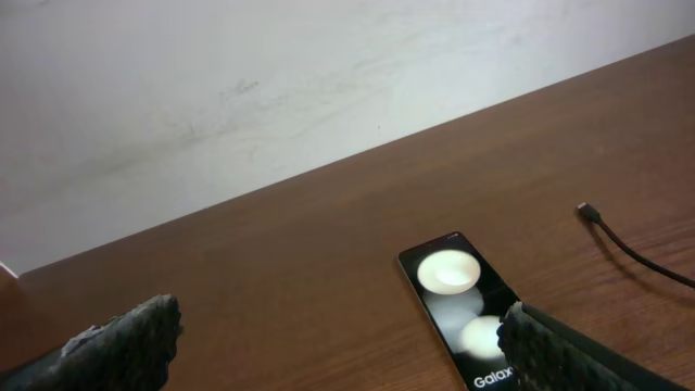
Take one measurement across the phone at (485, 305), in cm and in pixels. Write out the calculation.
True size ≈ 7.1 cm
Edges: (438, 332), (512, 291)
Size in pixels = √((512 - 438)² + (332 - 291)²) = 85 px
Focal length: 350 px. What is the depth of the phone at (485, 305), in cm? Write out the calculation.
Distance = focal length · true size / size in pixels = 350 · 7.1 / 85 = 29.2 cm
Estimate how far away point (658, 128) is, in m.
0.423
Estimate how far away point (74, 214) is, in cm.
59.8
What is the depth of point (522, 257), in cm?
31.6
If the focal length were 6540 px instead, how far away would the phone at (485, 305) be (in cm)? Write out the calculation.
Distance = focal length · true size / size in pixels = 6540 · 7.1 / 85 = 546.3 cm
